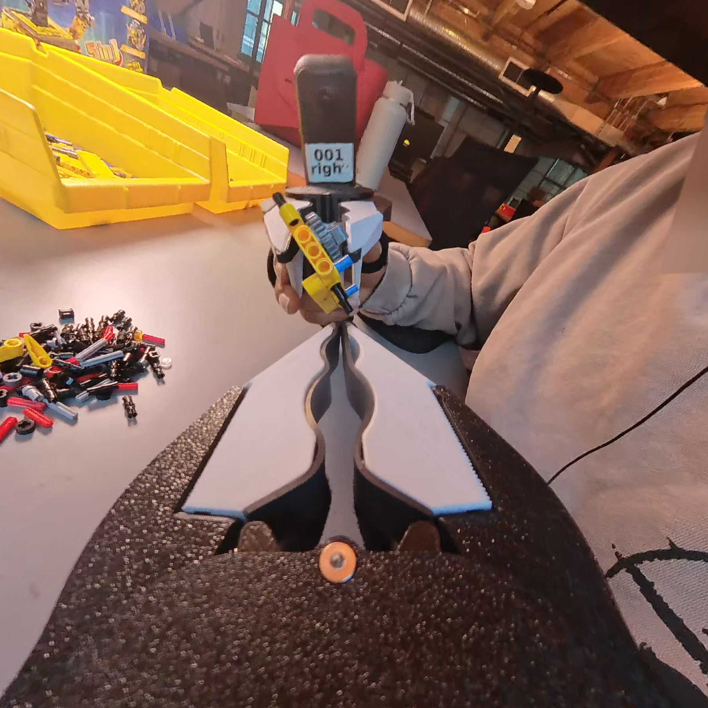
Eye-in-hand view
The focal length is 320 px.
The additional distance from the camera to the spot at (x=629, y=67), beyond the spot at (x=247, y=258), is 413.6cm.
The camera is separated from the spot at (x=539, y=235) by 35.6cm.
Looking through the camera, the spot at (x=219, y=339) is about 28.5cm away.
